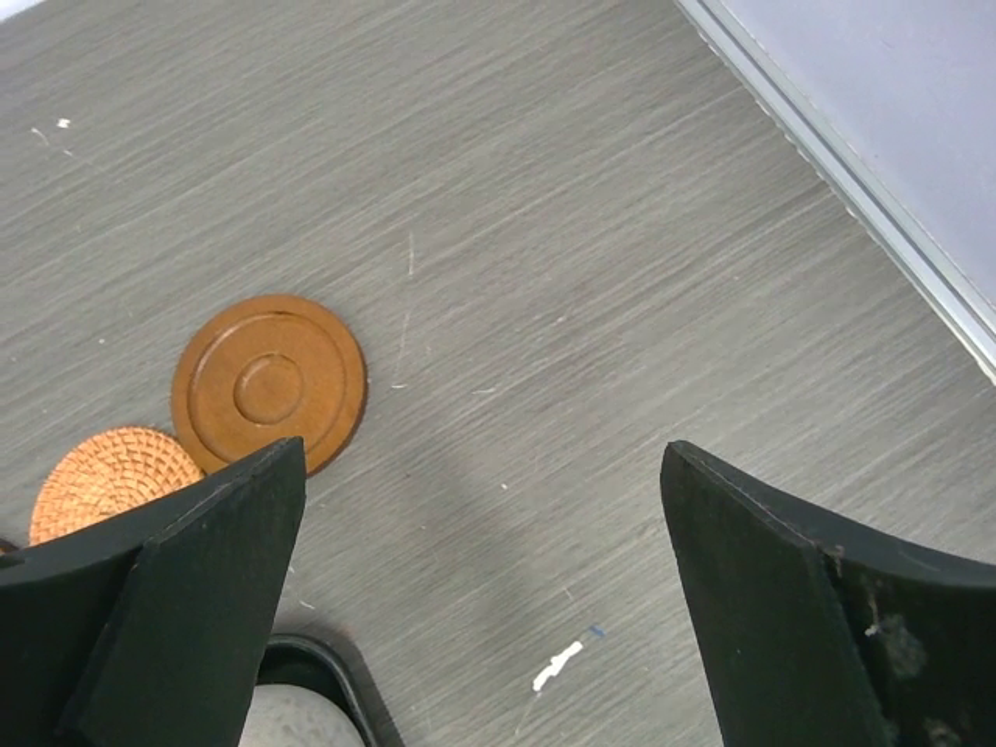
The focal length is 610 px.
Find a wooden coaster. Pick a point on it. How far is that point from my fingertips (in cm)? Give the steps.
Where the fingertips would meet: pixel (480, 453), depth ≈ 14.9 cm
Wooden coaster: pixel (274, 369), depth ≈ 34.3 cm
Ahead = object depth − fingertip depth = 34.3 − 14.9 = 19.4 cm
Right of the fingertips ≈ -11.8 cm
Down from the fingertips ≈ -2.4 cm
Total distance = √(ahead² + right² + down²) = √(19.4² + (-11.8)² + (-2.4)²) = 22.8 cm
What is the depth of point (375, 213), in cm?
37.3
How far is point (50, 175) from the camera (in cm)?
39.3
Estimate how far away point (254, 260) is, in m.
0.368
